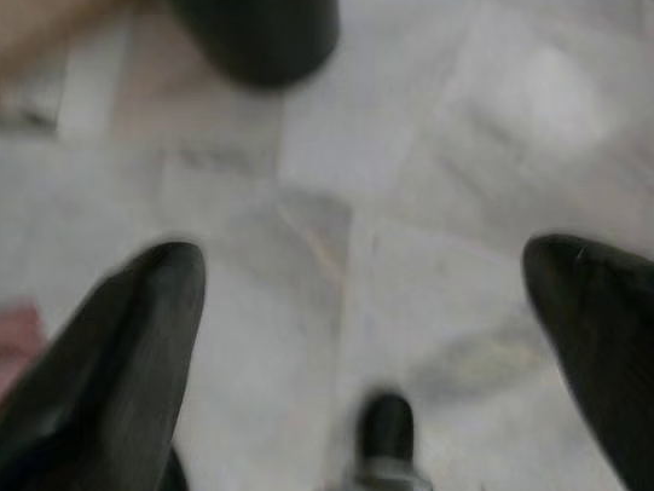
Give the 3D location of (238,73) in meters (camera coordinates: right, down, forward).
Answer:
(-0.143, -0.277, 0.770)

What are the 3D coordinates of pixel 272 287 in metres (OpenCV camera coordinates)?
(-0.083, 0.062, 0.731)

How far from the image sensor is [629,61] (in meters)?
0.774

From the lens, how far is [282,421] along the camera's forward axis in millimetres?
685

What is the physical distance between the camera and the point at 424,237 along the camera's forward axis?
0.712 metres

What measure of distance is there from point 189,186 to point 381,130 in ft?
1.082

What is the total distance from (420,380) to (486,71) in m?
0.476

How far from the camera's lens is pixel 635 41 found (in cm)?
78.5

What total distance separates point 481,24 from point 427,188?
0.296 metres

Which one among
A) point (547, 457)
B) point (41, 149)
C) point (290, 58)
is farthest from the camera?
point (41, 149)

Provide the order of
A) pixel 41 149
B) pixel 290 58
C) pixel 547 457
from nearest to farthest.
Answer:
pixel 547 457 < pixel 290 58 < pixel 41 149

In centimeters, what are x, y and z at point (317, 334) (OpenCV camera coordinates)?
(-1.6, 12.6, 70.4)

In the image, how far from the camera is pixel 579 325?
86 mm

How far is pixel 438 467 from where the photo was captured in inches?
25.39

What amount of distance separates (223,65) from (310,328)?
0.434m

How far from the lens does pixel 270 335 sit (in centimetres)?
71.4

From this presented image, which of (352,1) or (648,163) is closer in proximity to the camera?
(648,163)

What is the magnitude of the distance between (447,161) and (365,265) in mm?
199

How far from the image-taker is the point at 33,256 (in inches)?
32.94

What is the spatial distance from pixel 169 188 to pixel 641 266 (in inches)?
31.99

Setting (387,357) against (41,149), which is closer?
(387,357)

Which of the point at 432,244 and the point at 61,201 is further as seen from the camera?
the point at 61,201

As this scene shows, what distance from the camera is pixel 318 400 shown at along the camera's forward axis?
0.684m
